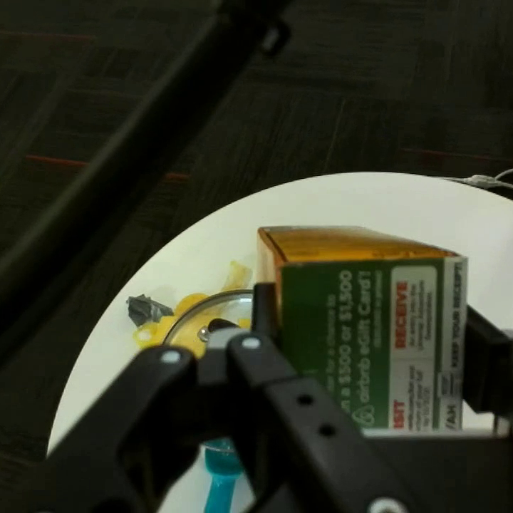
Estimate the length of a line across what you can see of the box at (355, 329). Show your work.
Actual span ≈ 4.8 cm
Edge pixels: (281, 329), (464, 329)
Span in the image = 464 - 281 = 183 px
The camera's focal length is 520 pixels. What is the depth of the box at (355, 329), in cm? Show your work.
Distance from the camera = focal length · actual span / span in the image = 520 · 4.8 / 183 = 13.6 cm
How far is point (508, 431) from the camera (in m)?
0.10
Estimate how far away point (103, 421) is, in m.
0.10
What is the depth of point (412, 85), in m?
1.70
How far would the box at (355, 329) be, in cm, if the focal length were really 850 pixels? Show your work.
Distance from the camera = focal length · actual span / span in the image = 850 · 4.8 / 183 = 22.3 cm
